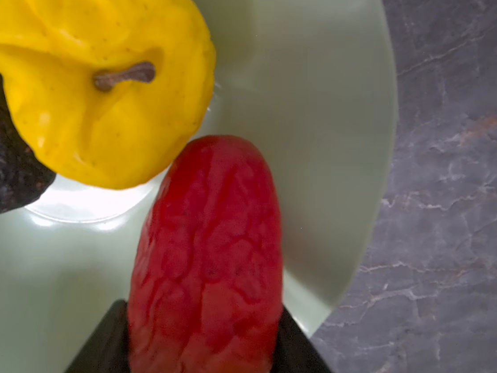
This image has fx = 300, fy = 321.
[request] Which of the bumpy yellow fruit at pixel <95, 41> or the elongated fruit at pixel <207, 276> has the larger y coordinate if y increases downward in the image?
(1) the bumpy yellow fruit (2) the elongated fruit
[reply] 2
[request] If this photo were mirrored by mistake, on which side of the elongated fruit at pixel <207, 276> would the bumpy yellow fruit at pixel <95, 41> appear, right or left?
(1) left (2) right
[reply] 2
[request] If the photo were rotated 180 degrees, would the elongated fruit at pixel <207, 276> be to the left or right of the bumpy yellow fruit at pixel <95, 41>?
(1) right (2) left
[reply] 2
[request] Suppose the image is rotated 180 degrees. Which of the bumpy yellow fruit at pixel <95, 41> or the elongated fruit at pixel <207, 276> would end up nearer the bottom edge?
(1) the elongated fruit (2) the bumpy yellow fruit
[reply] 2
